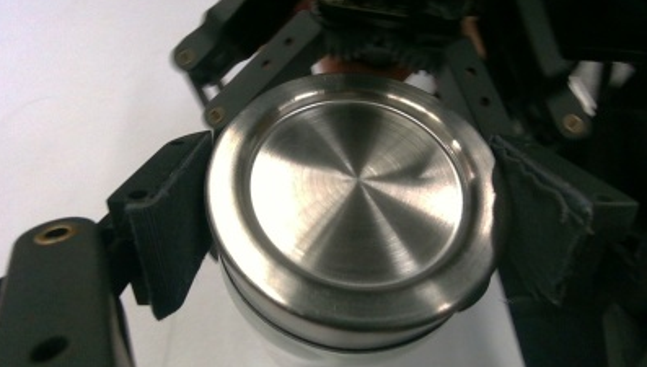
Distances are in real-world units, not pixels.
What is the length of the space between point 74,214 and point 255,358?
0.518ft

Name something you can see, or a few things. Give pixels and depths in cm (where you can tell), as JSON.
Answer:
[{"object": "round brushed-steel lid", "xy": [352, 207], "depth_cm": 8.1}, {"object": "white-bodied container", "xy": [341, 354]}]

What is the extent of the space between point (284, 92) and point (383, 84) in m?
0.027

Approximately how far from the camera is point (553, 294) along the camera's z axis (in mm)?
75

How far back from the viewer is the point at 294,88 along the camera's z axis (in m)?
0.095

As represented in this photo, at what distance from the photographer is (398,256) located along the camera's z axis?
7.6cm

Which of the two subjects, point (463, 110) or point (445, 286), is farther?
point (463, 110)

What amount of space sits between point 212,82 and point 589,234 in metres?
0.113

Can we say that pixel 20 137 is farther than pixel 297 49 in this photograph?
Yes

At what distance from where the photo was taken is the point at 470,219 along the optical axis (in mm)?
81

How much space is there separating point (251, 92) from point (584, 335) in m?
0.225

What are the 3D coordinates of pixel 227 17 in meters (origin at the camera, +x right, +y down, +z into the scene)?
(-0.030, -0.052, 0.110)

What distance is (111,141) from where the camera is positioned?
277 millimetres

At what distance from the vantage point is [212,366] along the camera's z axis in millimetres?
192

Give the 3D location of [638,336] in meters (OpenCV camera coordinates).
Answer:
(0.056, 0.027, 0.062)

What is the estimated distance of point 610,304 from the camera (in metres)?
0.068

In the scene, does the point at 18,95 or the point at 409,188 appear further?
the point at 18,95

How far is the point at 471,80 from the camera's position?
4.42 inches
